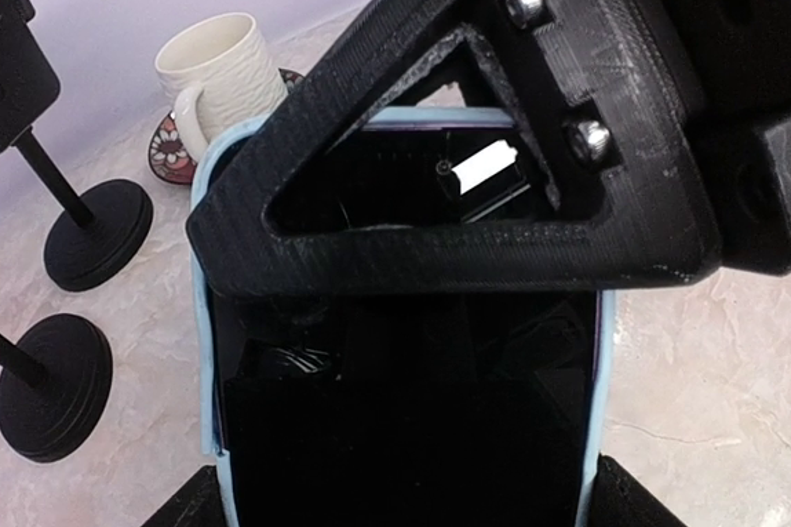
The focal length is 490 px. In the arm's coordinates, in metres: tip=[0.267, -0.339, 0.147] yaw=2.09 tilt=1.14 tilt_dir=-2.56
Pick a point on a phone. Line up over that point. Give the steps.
Phone: pixel (398, 415)
Spot straight below the gripper: (405, 491)
Offset right in the picture ≈ 0.001 m
Offset up in the picture ≈ 0.011 m
Picture right, in the arm's axes = (cos(yaw), sin(yaw)) = (cos(2.09), sin(2.09)) = (-0.496, 0.868)
Picture up, in the arm's axes = (-sin(yaw), cos(yaw)) = (-0.868, -0.496)
Move = offset right × picture right + offset up × picture up = 0.001 × (-0.496, 0.868) + 0.011 × (-0.868, -0.496) = (-0.010, -0.005) m
Target = tip + move = (0.267, -0.339) + (-0.010, -0.005) = (0.257, -0.344) m
Length of the move = √((-0.010)² + (-0.005)²) = 0.011 m
Lined up before the move (within 0.02 m)? 0.011 < 0.02, so yes
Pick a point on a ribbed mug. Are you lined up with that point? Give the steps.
Ribbed mug: pixel (221, 71)
Spot straight below the gripper: (405, 491)
Offset right in the picture ≈ -0.140 m
Offset up in the picture ≈ 0.295 m
Picture right, in the arm's axes = (cos(yaw), sin(yaw)) = (cos(2.09), sin(2.09)) = (-0.496, 0.868)
Picture up, in the arm's axes = (-sin(yaw), cos(yaw)) = (-0.868, -0.496)
Move = offset right × picture right + offset up × picture up = -0.140 × (-0.496, 0.868) + 0.295 × (-0.868, -0.496) = (-0.187, -0.268) m
Target = tip + move = (0.267, -0.339) + (-0.187, -0.268) = (0.080, -0.607) m
Length of the move = √((-0.187)² + (-0.268)²) = 0.327 m
Lined up (within 0.02 m)? 0.327 ≥ 0.02, so no
